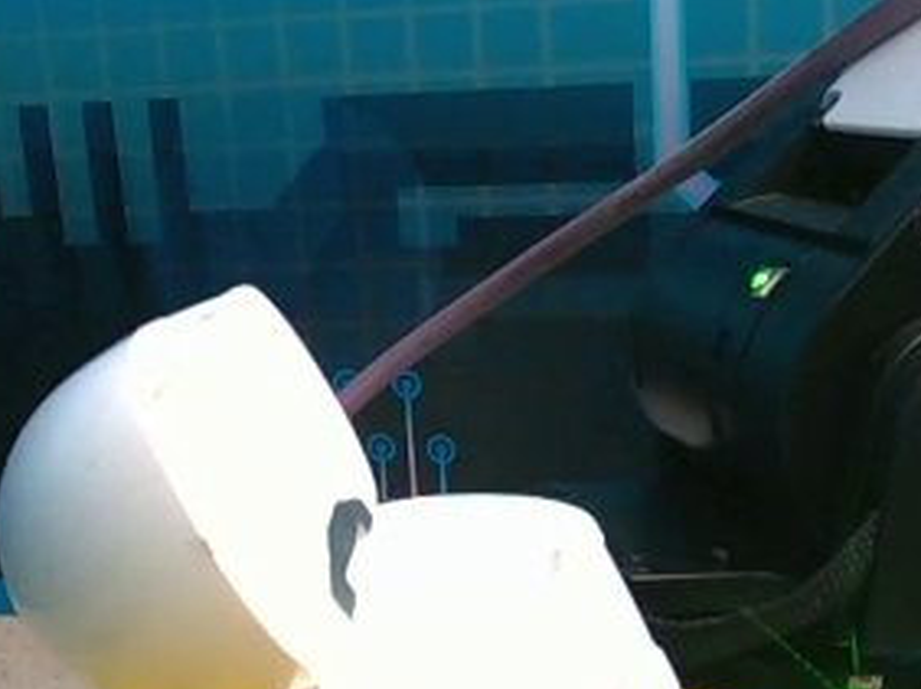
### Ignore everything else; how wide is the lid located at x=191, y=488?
2.4 centimetres

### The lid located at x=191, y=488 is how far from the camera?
6.7 centimetres

